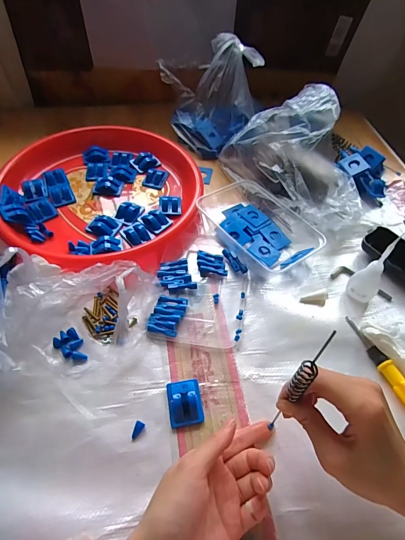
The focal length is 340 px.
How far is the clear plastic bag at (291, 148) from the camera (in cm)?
51.2
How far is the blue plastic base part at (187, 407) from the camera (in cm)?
34.3
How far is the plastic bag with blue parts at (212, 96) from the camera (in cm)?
58.0
